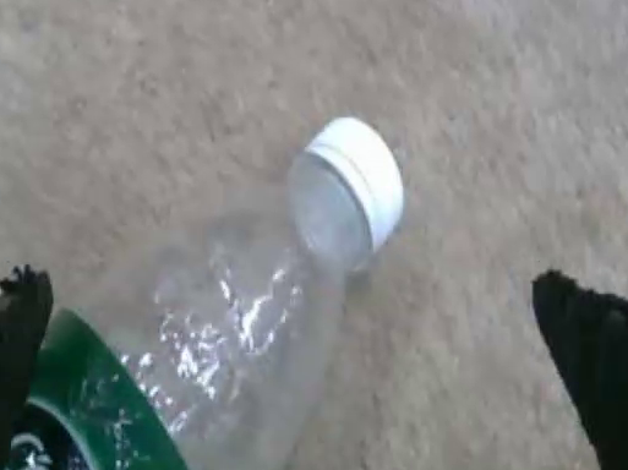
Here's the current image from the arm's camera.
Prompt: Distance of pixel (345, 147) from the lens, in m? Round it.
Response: Approximately 0.18 metres.

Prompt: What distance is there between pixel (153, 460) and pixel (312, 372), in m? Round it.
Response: It comes to 0.07 metres.

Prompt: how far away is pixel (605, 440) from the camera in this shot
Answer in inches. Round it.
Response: Maybe 4 inches.

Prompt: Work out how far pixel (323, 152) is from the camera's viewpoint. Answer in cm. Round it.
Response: Close to 18 centimetres.

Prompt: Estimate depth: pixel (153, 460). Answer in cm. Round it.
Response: The depth is 12 centimetres.

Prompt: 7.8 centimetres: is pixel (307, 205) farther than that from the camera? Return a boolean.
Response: true

